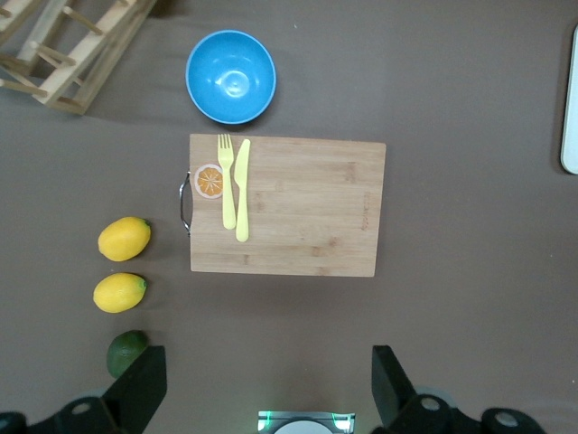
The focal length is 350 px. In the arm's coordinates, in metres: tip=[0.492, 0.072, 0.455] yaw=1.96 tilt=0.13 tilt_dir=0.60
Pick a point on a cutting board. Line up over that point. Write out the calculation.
Cutting board: pixel (313, 202)
Where the gripper would land: (278, 201)
Error right in the image ≈ 0.060 m
Error up in the image ≈ -0.003 m
Image right, in the arm's axes = (cos(yaw), sin(yaw)) = (cos(1.96), sin(1.96)) = (-0.379, 0.925)
Image up, in the arm's axes = (-sin(yaw), cos(yaw)) = (-0.925, -0.379)
Move = error right · image right + error up · image up = 0.060 · (-0.379, 0.925) + (-0.003) · (-0.925, -0.379) = (-0.020, 0.057) m
Target = tip + move = (0.492, 0.072) + (-0.020, 0.057) = (0.472, 0.129) m
Length of the move = √((-0.020)² + 0.057²) = 0.060 m
Lined up to begin with (within 0.02 m)? 0.060 ≥ 0.02, so no
